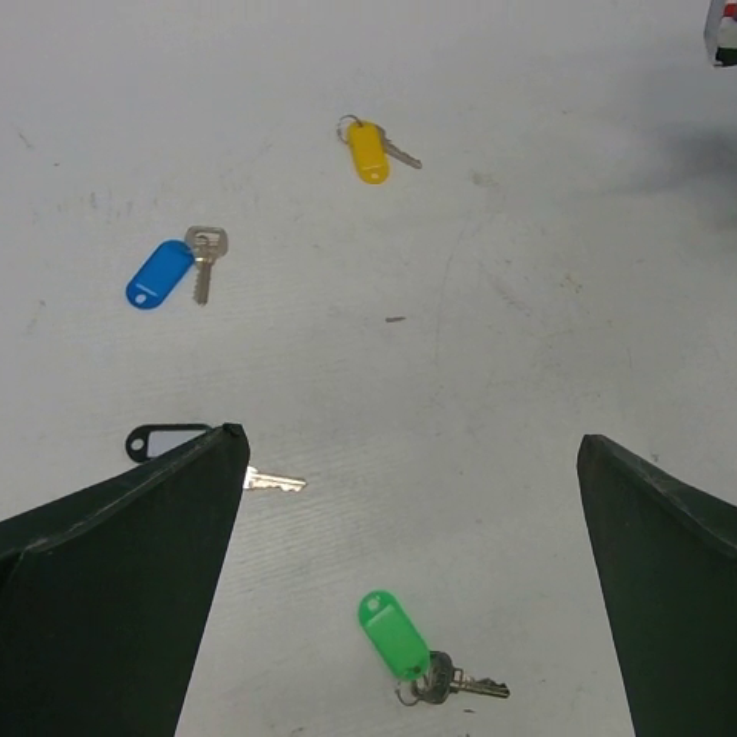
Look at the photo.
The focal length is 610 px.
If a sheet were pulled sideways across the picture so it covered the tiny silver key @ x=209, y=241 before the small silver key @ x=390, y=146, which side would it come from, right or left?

Left.

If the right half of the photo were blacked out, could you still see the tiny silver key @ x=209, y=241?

Yes.

